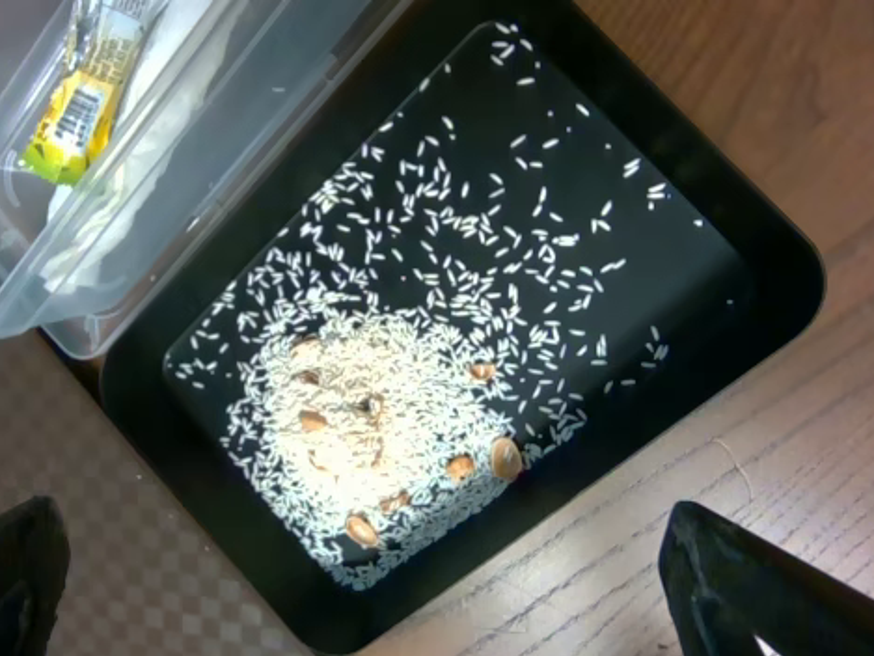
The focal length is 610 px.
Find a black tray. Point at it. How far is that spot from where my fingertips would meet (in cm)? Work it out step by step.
Where the fingertips would meet: at (354, 554), depth ≈ 9.5 cm
Black tray: at (748, 306), depth ≈ 24.8 cm
Ahead = object depth - fingertip depth = 24.8 - 9.5 = 15.3 cm
Right of the fingertips ≈ 16.2 cm
Down from the fingertips ≈ -4.6 cm
Distance = √(ahead² + right² + down²) = √(15.3² + 16.2² + (-4.6)²) = 22.8 cm
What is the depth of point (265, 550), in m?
0.320
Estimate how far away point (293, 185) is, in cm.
29.4
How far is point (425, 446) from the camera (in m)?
0.293
